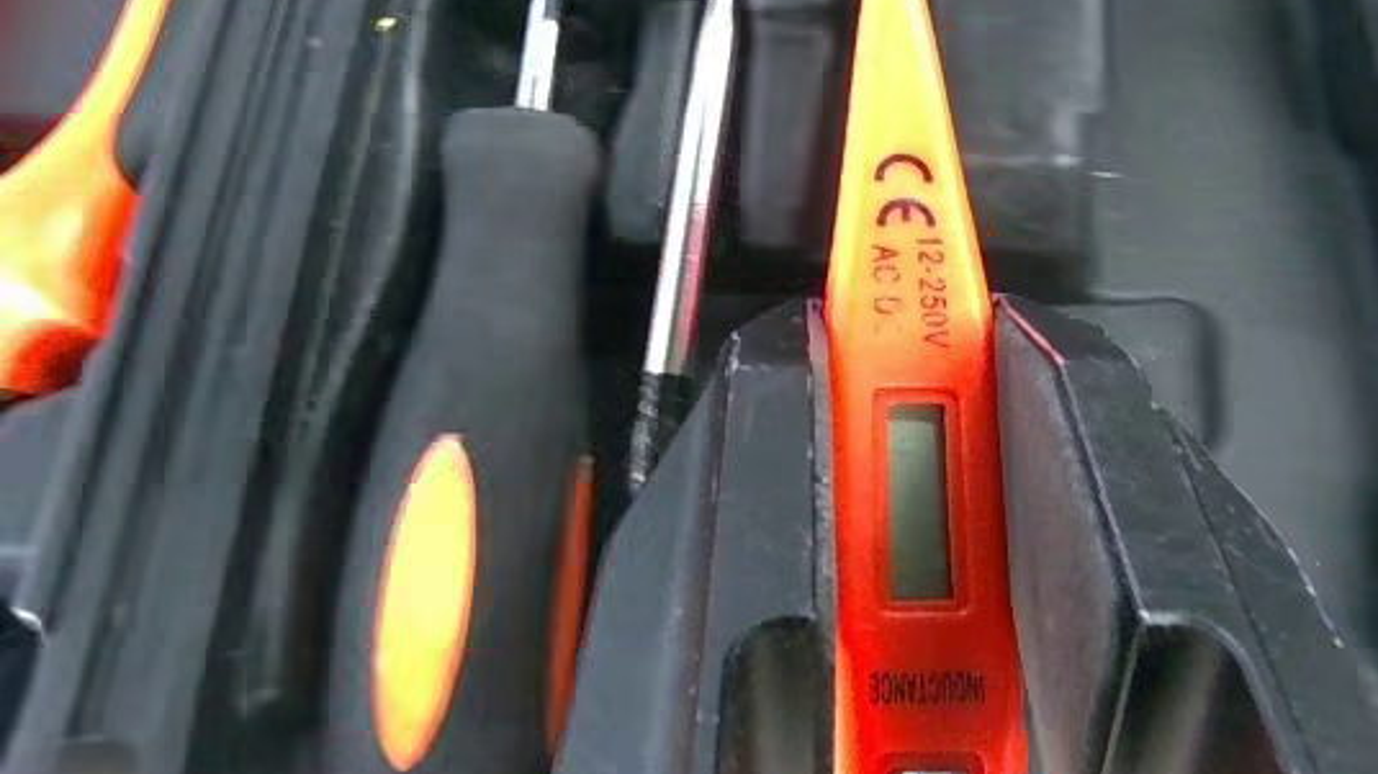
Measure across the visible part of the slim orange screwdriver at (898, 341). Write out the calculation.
Physical size ≈ 1.5 cm
Edge pixels: (829, 342), (993, 340)
Apparent size = √((993 − 829)² + (342 − 340)²) = 164 px
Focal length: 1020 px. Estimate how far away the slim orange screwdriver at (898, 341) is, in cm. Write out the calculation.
Distance = focal length × physical size ÷ apparent size = 1020 × 1.5 ÷ 164 = 9.3 cm
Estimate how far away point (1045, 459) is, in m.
0.076
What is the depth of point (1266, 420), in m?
0.121
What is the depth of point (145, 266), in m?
0.111
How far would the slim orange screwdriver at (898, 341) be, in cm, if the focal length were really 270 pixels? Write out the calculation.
Distance = focal length × physical size ÷ apparent size = 270 × 1.5 ÷ 164 = 2.5 cm
